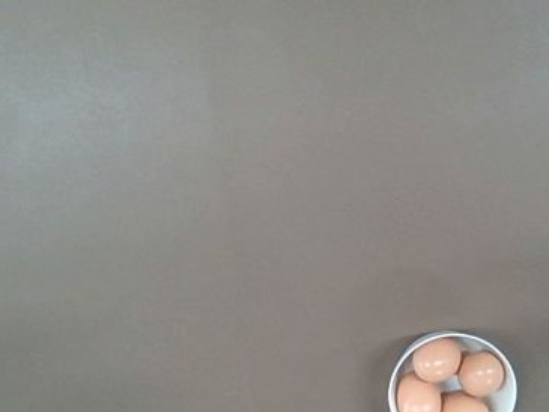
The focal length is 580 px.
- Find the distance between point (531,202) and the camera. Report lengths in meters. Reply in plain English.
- The depth is 0.528 m.
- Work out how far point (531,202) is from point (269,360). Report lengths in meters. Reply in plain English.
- That's roughly 0.296 m.
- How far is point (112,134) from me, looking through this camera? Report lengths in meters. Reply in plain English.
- Roughly 0.575 m.
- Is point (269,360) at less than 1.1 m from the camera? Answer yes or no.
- Yes.
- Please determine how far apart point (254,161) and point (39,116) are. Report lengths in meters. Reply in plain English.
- It comes to 0.208 m.
